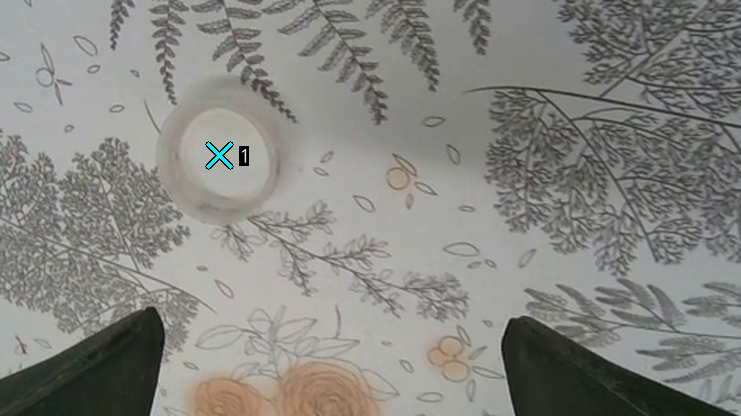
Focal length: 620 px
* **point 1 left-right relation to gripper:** Left.
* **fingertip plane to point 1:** 0.081 m.
